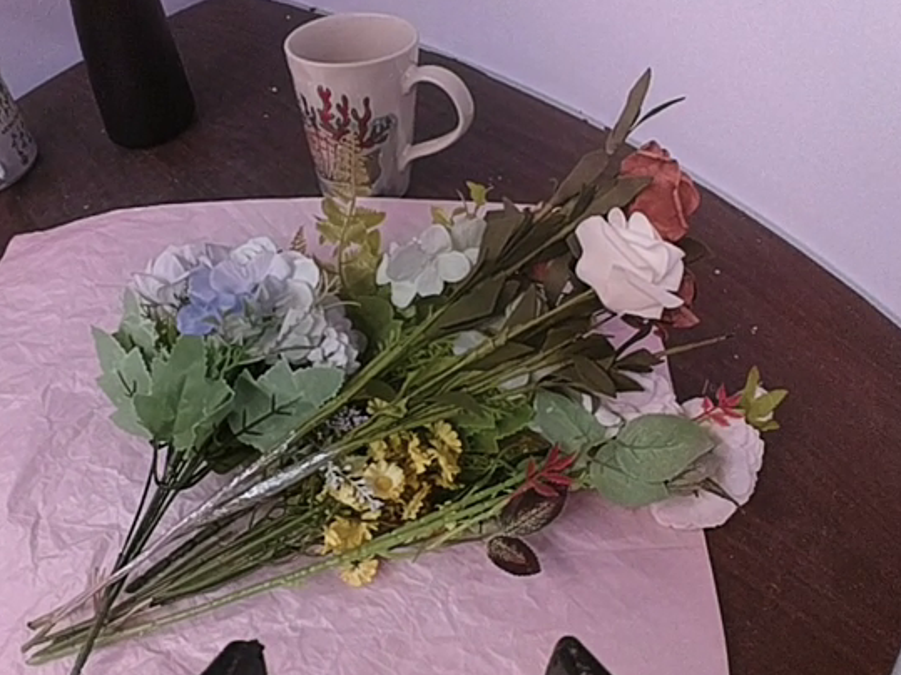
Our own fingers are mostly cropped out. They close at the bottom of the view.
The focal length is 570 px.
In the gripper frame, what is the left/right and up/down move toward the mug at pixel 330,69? 4.2 cm left and 12.9 cm up to line up with the mug at pixel 330,69.
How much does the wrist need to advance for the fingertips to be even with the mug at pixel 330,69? 31.3 cm.
